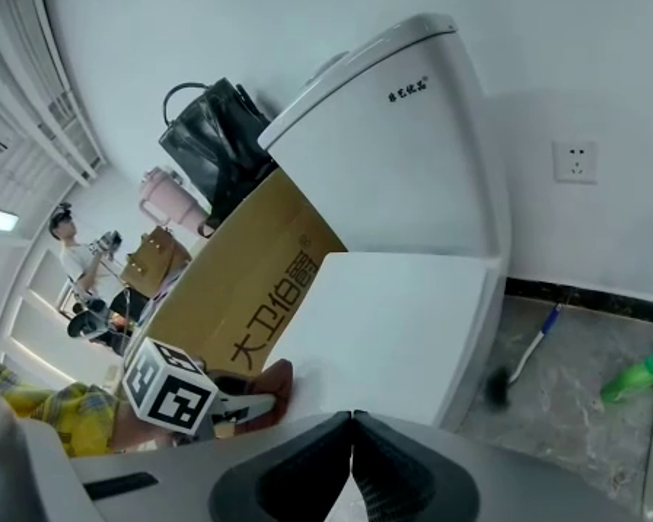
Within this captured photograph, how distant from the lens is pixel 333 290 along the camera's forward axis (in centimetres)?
43.5

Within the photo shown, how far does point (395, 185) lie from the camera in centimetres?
30.6

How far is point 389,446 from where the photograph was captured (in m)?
0.062

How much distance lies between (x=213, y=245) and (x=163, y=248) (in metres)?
0.289

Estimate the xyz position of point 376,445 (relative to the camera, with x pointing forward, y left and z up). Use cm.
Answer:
(6.9, -1.9, -7.5)

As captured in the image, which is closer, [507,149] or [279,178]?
[507,149]

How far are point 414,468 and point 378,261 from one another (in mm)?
357

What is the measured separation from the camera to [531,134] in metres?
0.271

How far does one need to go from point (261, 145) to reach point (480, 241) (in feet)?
1.353

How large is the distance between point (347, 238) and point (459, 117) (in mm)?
342

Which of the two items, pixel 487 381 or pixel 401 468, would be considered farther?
pixel 487 381

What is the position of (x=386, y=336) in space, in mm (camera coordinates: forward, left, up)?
(292, -86, -106)

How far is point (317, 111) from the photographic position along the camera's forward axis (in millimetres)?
282

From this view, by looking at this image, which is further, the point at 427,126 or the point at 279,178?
the point at 279,178

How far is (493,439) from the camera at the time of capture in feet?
1.097

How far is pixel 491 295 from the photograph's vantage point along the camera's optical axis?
0.256 meters

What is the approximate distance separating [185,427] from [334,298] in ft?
1.027

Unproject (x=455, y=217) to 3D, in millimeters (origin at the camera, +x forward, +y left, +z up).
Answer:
(280, -178, 66)

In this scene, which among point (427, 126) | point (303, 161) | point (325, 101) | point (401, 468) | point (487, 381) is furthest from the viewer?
point (487, 381)

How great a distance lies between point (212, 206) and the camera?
57.0 centimetres

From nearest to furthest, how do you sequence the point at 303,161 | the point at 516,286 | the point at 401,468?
the point at 401,468, the point at 303,161, the point at 516,286

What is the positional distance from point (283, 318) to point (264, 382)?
27.8cm

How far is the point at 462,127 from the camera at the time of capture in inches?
7.73
